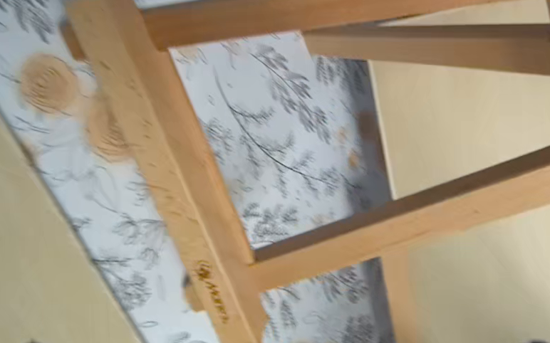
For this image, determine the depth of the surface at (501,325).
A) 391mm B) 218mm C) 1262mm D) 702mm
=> A)
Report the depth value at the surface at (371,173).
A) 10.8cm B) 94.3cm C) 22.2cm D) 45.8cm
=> D)
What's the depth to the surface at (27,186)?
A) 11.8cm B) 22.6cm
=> B)
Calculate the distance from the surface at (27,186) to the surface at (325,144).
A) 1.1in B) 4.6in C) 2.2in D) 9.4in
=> D)
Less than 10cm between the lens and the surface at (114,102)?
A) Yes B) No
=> B)
